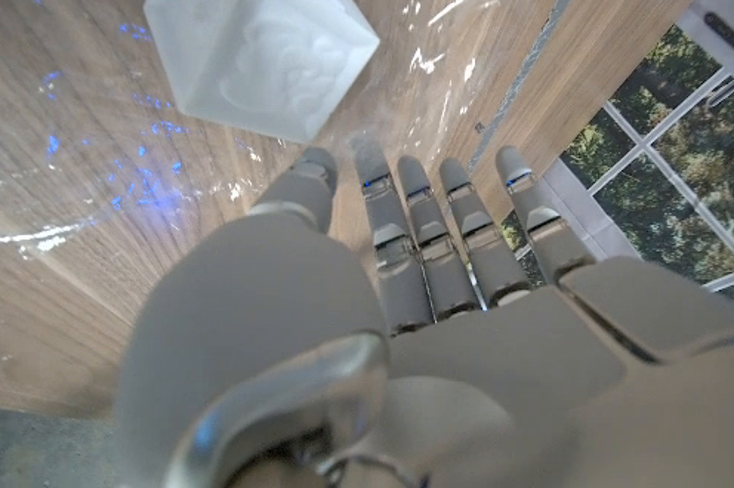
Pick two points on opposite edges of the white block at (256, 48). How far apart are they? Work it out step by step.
True size: about 7.6 cm
Edge pixels: (157, 48), (375, 48)
Size in the image = 375 - 157 = 218 px
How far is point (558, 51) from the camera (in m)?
0.310
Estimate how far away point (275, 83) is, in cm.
11.6
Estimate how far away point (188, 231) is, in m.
0.230
